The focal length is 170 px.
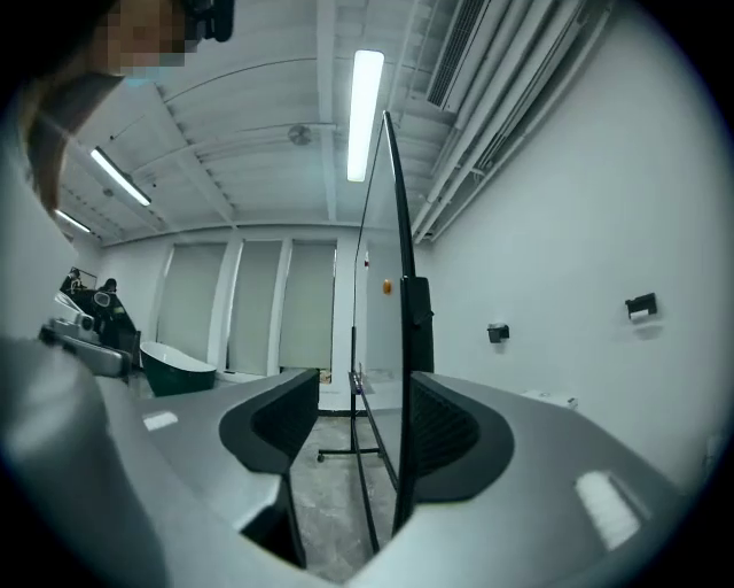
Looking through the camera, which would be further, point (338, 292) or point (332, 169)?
point (338, 292)

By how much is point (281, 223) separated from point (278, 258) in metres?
0.54

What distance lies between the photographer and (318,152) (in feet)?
4.79

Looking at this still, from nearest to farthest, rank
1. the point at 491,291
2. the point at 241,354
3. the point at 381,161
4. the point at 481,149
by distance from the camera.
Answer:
the point at 381,161 → the point at 481,149 → the point at 491,291 → the point at 241,354

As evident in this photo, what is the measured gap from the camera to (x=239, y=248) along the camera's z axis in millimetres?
2321

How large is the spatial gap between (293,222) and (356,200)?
0.97 meters

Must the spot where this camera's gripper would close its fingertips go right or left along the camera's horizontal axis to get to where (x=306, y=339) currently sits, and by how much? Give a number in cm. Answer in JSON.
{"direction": "left", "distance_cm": 79.7}

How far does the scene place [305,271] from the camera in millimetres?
2442

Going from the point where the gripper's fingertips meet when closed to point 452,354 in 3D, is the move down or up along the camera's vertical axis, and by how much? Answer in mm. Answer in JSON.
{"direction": "down", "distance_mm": 748}

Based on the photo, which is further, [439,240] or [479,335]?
[439,240]

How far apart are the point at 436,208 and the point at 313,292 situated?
6.398 feet

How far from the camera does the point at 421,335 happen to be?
0.20 meters

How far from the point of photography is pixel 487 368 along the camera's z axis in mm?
1350

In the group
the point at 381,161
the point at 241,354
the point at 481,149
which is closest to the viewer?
the point at 381,161

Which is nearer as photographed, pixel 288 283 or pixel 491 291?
pixel 491 291

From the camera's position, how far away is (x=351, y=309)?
7.569 ft

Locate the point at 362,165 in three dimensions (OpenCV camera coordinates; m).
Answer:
(-0.031, -1.113, 1.354)

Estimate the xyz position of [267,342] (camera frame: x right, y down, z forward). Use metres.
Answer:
(-1.353, 0.727, 2.123)

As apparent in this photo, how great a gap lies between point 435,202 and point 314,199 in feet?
5.12

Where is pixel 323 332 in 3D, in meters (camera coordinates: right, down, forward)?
(-0.576, 0.578, 2.263)

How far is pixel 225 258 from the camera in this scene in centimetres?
219.6

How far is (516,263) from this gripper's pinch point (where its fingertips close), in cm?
161.8

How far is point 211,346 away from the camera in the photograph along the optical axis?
6.072ft

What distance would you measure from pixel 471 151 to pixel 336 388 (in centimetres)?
296.9

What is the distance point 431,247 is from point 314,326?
213.0 centimetres

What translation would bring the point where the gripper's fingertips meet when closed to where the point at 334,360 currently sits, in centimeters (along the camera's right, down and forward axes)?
(-40.7, 85.2, 200.2)

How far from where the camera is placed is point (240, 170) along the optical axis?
4.933 feet
